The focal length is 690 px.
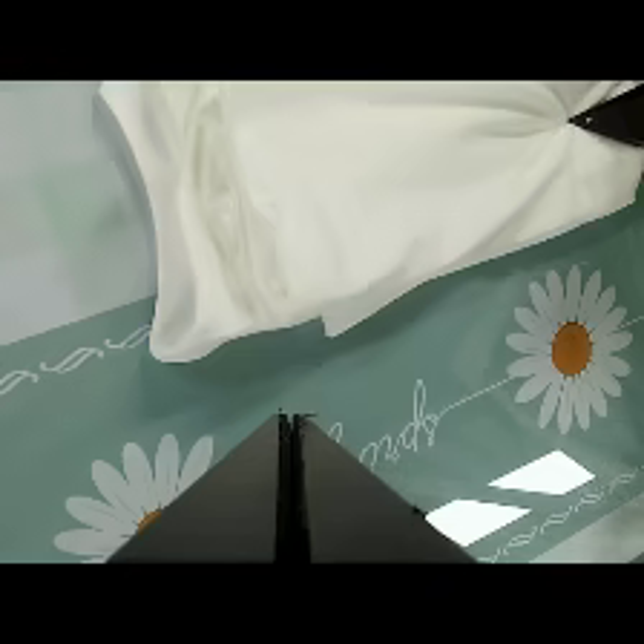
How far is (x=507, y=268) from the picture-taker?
47.0 centimetres

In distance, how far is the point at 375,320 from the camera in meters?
0.430

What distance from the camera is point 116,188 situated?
14.25 inches

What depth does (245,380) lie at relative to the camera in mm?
396

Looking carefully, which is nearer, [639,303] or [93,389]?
[93,389]

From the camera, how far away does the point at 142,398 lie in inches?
14.64

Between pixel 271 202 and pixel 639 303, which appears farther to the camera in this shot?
pixel 639 303

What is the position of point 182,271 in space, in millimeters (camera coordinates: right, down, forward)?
(-64, -33, 378)

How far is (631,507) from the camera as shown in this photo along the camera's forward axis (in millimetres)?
527

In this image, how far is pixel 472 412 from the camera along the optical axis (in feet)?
1.517

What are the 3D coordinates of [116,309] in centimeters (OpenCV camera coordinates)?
(-9.7, -1.3, 36.4)

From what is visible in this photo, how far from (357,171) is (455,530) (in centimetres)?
24.4

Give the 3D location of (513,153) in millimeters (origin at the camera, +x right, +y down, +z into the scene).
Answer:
(143, -120, 463)

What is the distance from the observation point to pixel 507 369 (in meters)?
0.473

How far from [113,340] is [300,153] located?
152mm

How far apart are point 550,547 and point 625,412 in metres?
0.118

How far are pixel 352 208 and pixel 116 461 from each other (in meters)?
0.200

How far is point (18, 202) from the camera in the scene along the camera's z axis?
13.49 inches

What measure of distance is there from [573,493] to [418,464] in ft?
0.455

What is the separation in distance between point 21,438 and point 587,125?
0.416m
